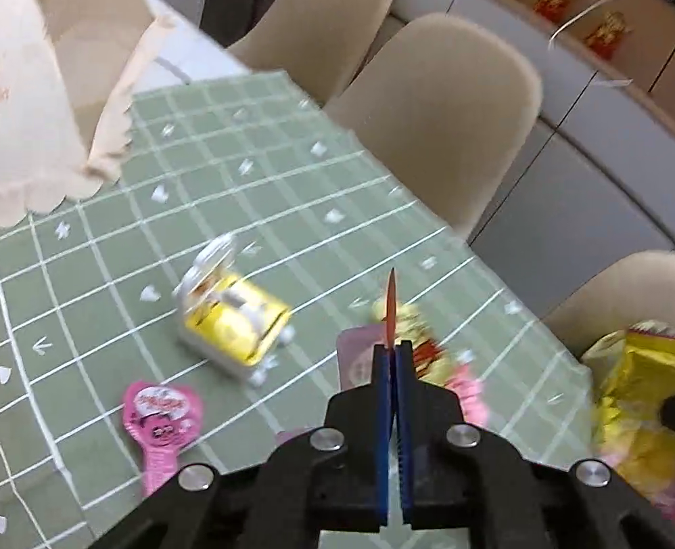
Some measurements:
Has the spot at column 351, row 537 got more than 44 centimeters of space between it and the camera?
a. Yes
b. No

b. No

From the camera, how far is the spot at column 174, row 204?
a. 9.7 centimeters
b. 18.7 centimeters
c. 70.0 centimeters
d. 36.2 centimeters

d. 36.2 centimeters

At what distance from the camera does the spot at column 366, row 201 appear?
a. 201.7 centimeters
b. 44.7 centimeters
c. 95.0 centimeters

b. 44.7 centimeters

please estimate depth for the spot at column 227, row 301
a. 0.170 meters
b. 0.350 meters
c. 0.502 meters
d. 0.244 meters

d. 0.244 meters

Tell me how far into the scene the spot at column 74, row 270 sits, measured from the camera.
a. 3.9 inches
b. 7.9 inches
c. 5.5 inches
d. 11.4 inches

d. 11.4 inches

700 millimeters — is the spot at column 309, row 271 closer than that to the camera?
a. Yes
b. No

a. Yes

